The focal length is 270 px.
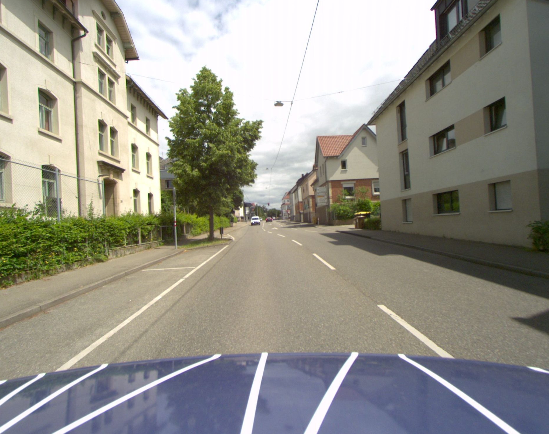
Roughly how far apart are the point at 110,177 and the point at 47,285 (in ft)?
40.5

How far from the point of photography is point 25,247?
21.9ft

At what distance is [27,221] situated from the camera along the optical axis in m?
7.08

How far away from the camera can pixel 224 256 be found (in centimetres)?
1159

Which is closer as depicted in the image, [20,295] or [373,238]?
[20,295]

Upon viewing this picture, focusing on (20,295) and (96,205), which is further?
(96,205)

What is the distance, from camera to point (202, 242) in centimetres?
1767

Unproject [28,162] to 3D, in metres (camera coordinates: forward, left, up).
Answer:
(11.74, 11.19, 2.45)

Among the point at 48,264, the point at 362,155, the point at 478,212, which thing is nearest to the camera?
the point at 48,264

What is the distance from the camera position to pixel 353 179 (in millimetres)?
32304

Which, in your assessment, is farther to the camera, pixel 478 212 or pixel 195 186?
pixel 195 186

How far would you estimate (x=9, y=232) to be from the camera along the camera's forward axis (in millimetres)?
6437

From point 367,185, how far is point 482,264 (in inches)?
1023

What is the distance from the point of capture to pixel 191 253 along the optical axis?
43.4 ft

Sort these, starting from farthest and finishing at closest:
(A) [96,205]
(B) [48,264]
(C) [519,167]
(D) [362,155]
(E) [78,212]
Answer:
(D) [362,155], (A) [96,205], (E) [78,212], (C) [519,167], (B) [48,264]

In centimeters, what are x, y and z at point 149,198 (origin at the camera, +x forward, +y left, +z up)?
(2467, 1179, 176)

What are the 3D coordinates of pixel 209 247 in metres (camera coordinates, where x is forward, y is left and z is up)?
(14.88, 3.70, -1.71)

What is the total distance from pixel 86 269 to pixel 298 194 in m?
53.9

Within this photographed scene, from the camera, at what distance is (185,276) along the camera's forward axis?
787 cm

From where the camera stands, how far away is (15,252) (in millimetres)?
6403

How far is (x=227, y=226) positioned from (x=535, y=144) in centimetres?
3648

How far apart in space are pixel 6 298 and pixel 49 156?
10.2 metres

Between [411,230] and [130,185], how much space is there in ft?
66.0
